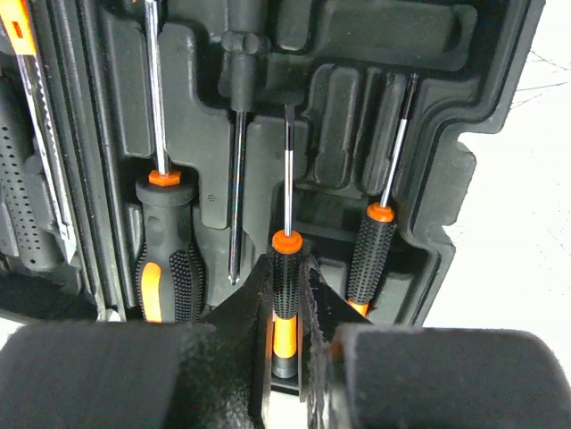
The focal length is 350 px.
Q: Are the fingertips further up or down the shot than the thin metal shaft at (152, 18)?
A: down
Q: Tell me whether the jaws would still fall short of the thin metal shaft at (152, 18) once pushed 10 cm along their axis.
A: no
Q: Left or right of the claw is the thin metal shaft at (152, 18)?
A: left
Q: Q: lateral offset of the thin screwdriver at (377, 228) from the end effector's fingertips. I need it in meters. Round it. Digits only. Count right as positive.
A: 0.04
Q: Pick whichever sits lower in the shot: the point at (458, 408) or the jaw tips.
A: the point at (458, 408)
